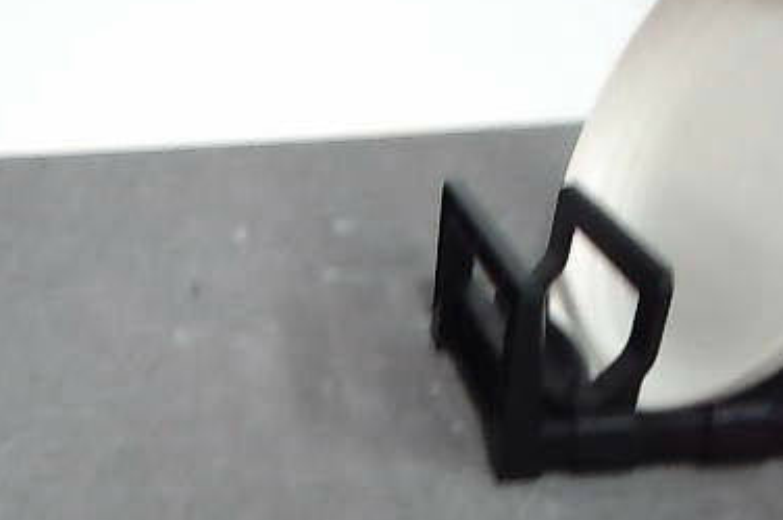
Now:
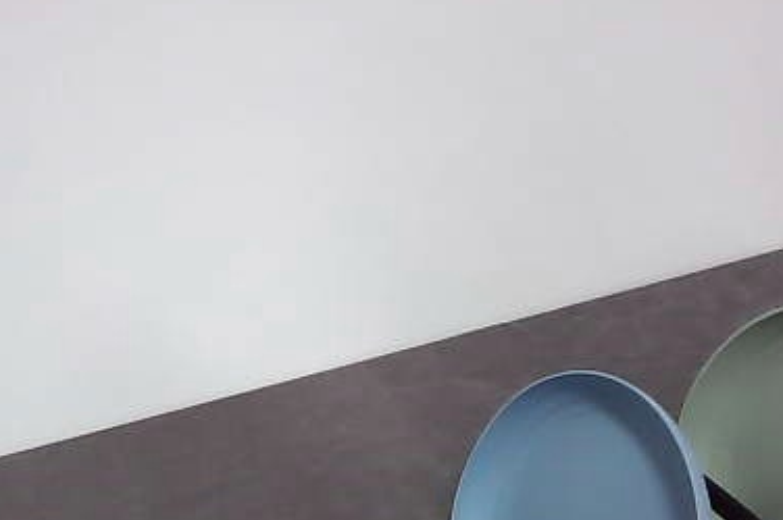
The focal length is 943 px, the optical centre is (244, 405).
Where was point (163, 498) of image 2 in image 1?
[377, 189]
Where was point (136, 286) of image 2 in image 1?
out of view
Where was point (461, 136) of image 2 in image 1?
out of view
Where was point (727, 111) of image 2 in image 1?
out of view
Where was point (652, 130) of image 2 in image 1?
out of view
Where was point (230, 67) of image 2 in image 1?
out of view
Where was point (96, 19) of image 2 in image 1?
out of view
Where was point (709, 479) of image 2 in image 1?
out of view
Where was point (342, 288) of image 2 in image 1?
[630, 10]
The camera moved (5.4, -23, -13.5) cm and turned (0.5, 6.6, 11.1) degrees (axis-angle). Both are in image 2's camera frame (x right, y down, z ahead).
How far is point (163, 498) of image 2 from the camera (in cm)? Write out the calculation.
Same point in image 1: (377, 189)
Lens distortion: small
Without the rotation = (377, 189) rotated by (-0.5, -6.6, -11.1) degrees = (225, 188)
Disparity in y = 188 - 498 = -310 px
Pixels from centre = 188 - 405 = -217 px
Depth = (focal length * move down - pixels from centre * move ahead) / disparity = (943 * (-23) - (-217) * (-13.5)) / (-310) = (-21689 - 2929.5) / (-310) = -24618.5 / (-310) = 79.4 cm
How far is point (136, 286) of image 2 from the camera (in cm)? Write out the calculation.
Same point in image 1: out of view, so can't triangulate
Depth ~ 84.3 cm
